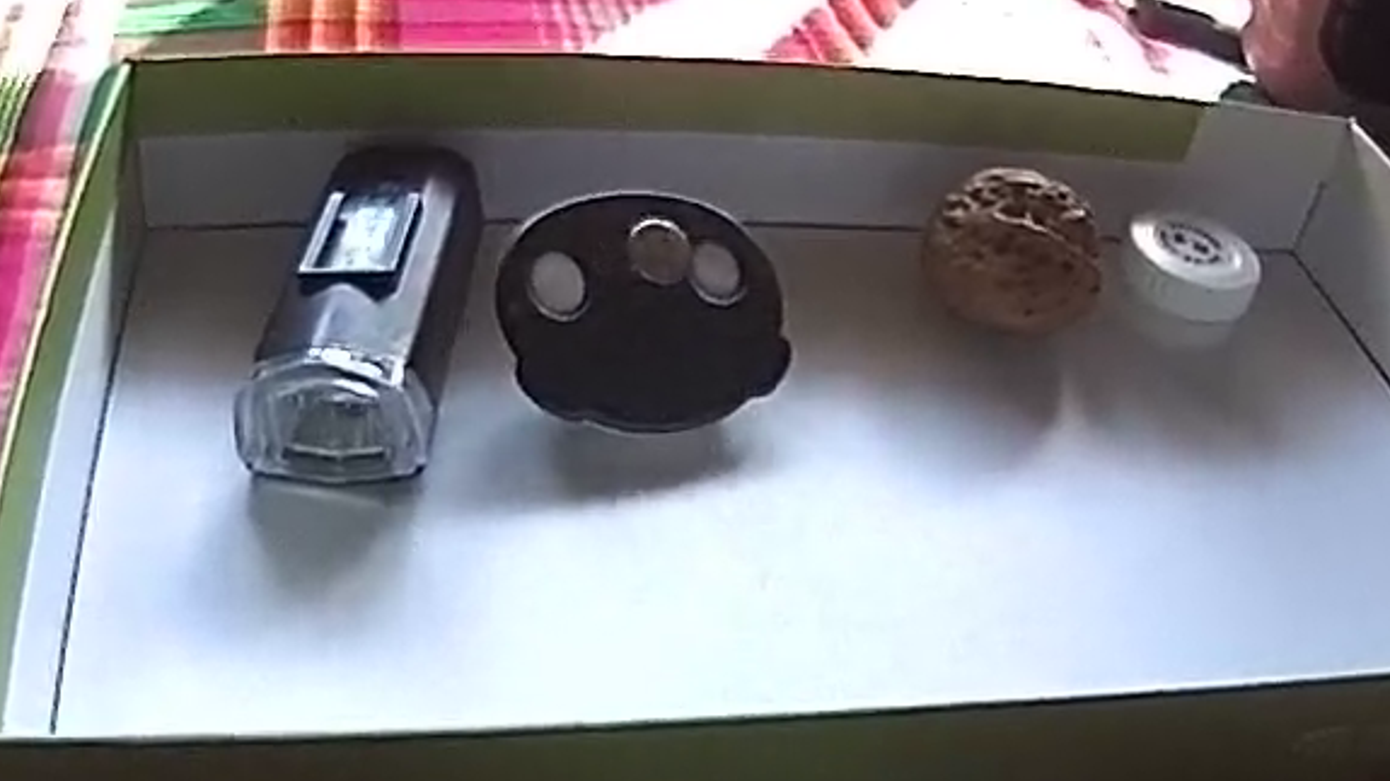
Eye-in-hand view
small white disc (x, y) - (x=1185, y=272)
pixel of the shallow box - (x=815, y=600)
the walnut width, estimated - 3.2 cm.
